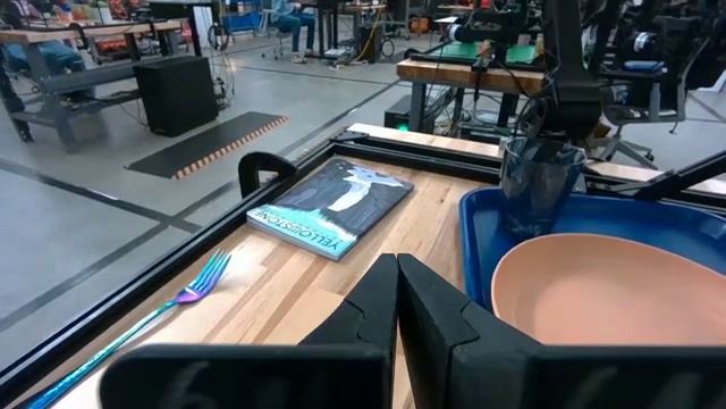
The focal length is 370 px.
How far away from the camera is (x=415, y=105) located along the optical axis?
1.61 meters

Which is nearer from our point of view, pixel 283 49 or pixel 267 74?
pixel 267 74

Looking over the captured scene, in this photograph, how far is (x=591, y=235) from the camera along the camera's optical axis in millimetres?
404

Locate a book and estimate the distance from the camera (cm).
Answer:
[330, 207], 51.3 cm

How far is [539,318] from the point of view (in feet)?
1.14

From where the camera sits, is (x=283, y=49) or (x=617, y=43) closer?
(x=617, y=43)

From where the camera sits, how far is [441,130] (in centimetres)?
207.4

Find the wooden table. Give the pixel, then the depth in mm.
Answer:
(284, 283), 395 mm

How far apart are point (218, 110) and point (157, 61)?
22.82 inches

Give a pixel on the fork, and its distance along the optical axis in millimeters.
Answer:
[135, 324], 343 millimeters

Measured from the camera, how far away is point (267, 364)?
0.114 feet

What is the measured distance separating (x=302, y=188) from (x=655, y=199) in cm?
50.9

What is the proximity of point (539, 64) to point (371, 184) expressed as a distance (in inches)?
46.52

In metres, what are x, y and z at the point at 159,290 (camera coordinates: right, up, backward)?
(-0.216, -0.086, -0.382)

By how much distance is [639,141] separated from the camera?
104.63 inches

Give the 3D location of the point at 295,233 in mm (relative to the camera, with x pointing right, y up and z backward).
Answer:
(-87, -32, -456)

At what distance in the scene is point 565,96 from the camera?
1.615 feet

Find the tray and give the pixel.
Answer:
(479,245)

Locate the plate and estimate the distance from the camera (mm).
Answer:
(618, 289), 379 mm

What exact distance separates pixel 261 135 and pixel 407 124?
136.6 cm

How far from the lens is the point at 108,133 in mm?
2885

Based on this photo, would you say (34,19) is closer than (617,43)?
No
